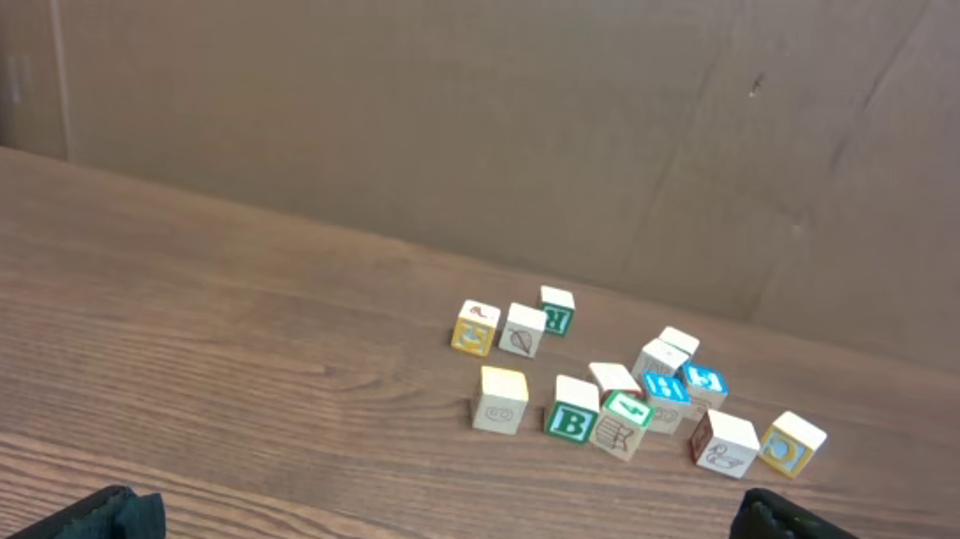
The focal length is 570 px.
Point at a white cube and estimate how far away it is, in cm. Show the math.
Location: (723, 443)
Edges: (716, 471), (734, 416)
Size in the image = sqrt((734 - 716)^2 + (471 - 416)^2) = 58 px
True size: about 4.0 cm
Distance from the camera = focal length * true size / size in the image = 570 * 4.0 / 58 = 39.3 cm
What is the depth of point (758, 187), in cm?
56.2
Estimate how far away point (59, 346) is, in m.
0.367
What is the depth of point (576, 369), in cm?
47.3
